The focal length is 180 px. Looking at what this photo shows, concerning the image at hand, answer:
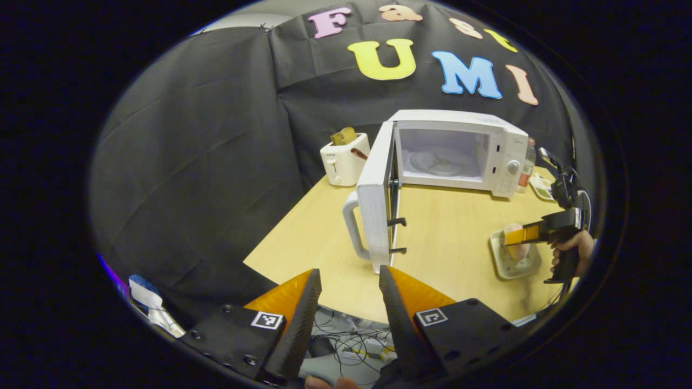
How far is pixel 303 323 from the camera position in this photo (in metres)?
0.068

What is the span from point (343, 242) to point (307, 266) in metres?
0.121

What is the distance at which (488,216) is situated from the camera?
0.383 m

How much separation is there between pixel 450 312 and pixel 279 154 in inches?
40.97

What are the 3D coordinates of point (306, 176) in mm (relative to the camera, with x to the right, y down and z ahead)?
(-279, -163, 1181)

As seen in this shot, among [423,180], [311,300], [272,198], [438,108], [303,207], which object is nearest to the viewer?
[311,300]

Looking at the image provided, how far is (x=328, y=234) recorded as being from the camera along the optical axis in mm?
488

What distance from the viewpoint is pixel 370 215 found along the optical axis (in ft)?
0.733

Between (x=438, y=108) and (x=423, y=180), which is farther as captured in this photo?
(x=438, y=108)

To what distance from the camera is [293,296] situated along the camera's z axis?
91mm

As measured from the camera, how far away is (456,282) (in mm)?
269

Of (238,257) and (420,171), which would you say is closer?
(420,171)

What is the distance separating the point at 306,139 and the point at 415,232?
881mm

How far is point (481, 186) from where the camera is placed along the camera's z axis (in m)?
0.444

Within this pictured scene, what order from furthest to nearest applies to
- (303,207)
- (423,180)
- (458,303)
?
(303,207)
(423,180)
(458,303)

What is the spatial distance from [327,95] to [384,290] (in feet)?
3.282

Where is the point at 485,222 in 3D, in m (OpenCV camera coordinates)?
(0.398, 0.082, 0.372)

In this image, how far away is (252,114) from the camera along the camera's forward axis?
0.708 metres

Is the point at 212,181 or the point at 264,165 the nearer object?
the point at 212,181

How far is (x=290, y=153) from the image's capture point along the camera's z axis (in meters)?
0.993

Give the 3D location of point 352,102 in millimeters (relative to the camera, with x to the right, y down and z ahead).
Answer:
(31, -583, 802)

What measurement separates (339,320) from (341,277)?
2.638ft

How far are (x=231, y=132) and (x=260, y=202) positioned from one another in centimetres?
46.9
